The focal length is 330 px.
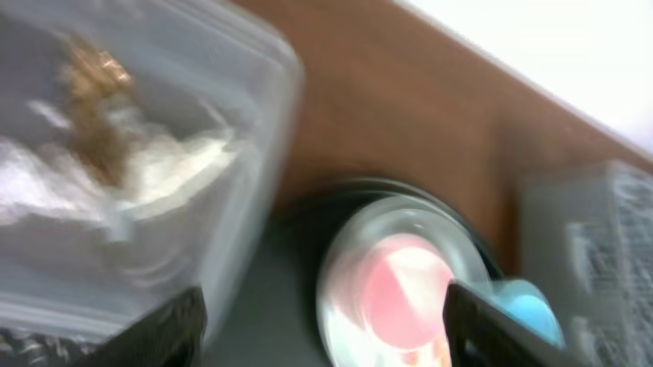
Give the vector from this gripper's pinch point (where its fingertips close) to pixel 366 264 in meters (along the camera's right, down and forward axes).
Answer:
(0.028, 0.022, 0.135)

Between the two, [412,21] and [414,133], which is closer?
[414,133]

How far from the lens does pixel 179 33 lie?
27.7 centimetres

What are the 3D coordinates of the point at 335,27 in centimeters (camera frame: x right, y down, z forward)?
(0.8, -17.6, 36.9)

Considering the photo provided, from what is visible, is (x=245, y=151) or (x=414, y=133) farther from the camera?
(x=414, y=133)

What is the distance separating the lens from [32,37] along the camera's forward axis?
24.1 centimetres

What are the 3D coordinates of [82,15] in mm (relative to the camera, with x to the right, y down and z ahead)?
(-187, -128, 249)

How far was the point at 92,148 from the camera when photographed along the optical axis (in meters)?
0.200

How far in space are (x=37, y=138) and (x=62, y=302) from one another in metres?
0.114

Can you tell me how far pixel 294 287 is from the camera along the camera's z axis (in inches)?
11.03

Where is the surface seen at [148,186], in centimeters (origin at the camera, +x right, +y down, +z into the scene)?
(-11.6, 0.1, 21.3)

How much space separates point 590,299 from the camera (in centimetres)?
32.9

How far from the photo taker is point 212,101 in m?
0.282

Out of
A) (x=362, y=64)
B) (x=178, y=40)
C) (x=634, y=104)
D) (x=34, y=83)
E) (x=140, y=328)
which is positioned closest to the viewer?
(x=140, y=328)

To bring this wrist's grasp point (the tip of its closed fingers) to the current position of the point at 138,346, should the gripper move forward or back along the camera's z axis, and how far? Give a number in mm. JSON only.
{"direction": "back", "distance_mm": 33}

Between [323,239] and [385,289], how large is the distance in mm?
93

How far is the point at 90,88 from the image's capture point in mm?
228

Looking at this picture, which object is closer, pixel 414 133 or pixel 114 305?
pixel 114 305

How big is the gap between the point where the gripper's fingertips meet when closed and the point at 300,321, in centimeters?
19.9

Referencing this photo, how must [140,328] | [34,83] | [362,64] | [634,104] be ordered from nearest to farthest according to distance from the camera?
[140,328]
[34,83]
[362,64]
[634,104]

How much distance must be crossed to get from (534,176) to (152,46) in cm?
47.3

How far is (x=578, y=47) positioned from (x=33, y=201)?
0.573 m

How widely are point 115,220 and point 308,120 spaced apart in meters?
0.184

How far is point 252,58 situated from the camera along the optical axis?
312 mm

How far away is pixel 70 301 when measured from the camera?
0.715 feet

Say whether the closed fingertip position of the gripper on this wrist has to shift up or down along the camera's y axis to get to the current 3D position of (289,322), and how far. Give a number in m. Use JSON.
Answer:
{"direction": "down", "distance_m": 0.080}

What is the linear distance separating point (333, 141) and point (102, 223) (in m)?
0.206
